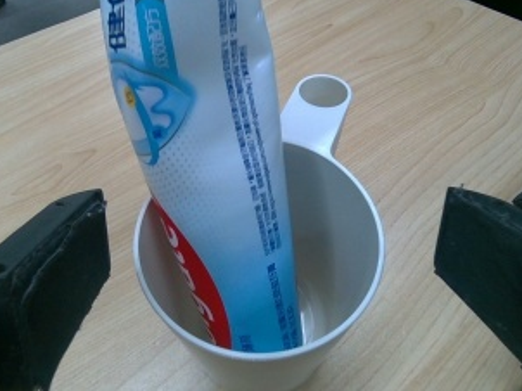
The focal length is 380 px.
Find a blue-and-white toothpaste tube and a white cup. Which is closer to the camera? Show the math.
Blue-and-white toothpaste tube: at (211, 123), depth ≈ 10.3 cm
White cup: at (348, 236), depth ≈ 13.5 cm
Comparison: 10.3 < 13.5
Answer: blue-and-white toothpaste tube
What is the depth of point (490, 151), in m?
0.254
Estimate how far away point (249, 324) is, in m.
0.131
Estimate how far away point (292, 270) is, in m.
0.137
